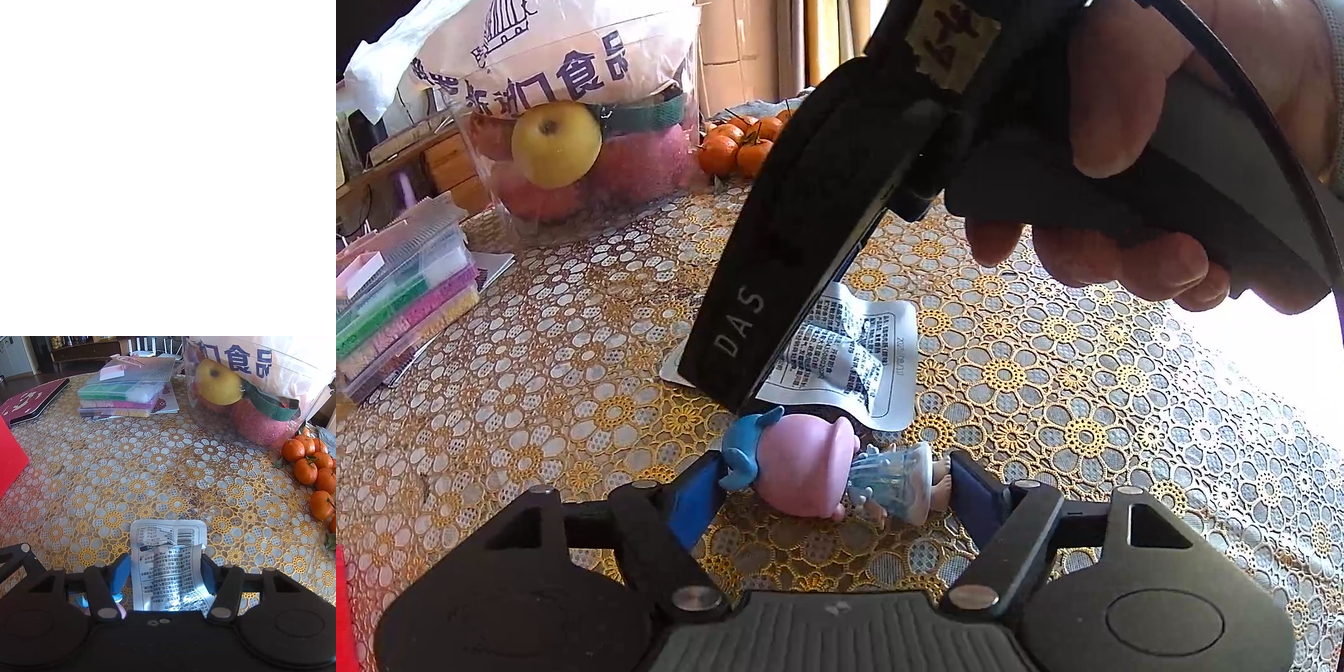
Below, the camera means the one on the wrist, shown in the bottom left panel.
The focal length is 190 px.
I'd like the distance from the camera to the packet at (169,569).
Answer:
approx. 13.5 cm
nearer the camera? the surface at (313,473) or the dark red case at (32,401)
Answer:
the surface at (313,473)
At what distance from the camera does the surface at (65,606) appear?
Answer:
approx. 5.2 cm
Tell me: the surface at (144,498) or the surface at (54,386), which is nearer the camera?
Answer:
the surface at (144,498)
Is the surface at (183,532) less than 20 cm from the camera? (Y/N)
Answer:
Y
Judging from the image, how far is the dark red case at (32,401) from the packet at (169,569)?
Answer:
approx. 46.9 cm
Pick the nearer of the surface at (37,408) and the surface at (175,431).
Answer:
the surface at (175,431)
